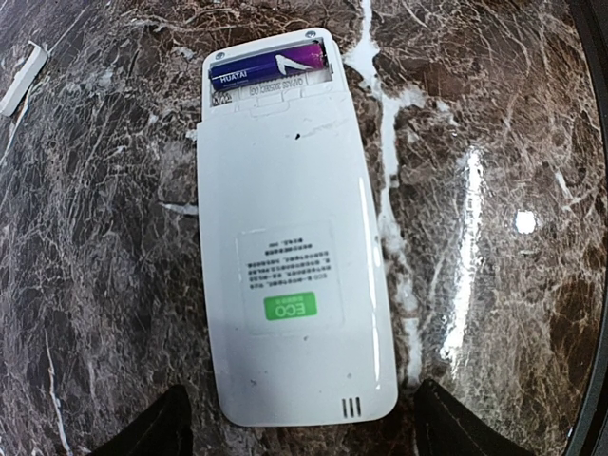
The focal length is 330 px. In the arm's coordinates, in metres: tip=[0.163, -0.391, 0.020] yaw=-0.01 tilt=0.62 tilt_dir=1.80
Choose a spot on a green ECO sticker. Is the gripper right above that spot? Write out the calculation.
Green ECO sticker: at (290, 306)
Going straight down, the gripper lands at: (303, 402)
Gap right in the image: about -0.001 m
Gap up in the image: about 0.031 m
Image right, in the arm's axes = (cos(yaw), sin(yaw)) = (cos(-0.01), sin(-0.01)) = (1.000, -0.010)
Image up, in the arm's axes = (-sin(yaw), cos(yaw)) = (0.010, 1.000)
Move = gap right * image right + gap up * image up = -0.001 * (1.000, -0.010) + 0.031 * (0.010, 1.000) = (-0.001, 0.031) m
Target = tip + move = (0.163, -0.391) + (-0.001, 0.031) = (0.162, -0.360) m
Distance to move = sqrt((-0.001)^2 + 0.031^2) = 0.031 m
Lined up (within 0.02 m)? 0.031 >= 0.02, so no
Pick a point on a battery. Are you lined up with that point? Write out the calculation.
Battery: at (300, 59)
Going straight down, the gripper lands at: (303, 402)
Gap right in the image: about 0.003 m
Gap up in the image: about 0.118 m
Image right, in the arm's axes = (cos(yaw), sin(yaw)) = (cos(-0.01), sin(-0.01)) = (1.000, -0.010)
Image up, in the arm's axes = (-sin(yaw), cos(yaw)) = (0.010, 1.000)
Move = gap right * image right + gap up * image up = 0.003 * (1.000, -0.010) + 0.118 * (0.010, 1.000) = (0.004, 0.118) m
Target = tip + move = (0.163, -0.391) + (0.004, 0.118) = (0.167, -0.273) m
Distance to move = sqrt(0.004^2 + 0.118^2) = 0.118 m
Lined up (within 0.02 m)? 0.118 >= 0.02, so no
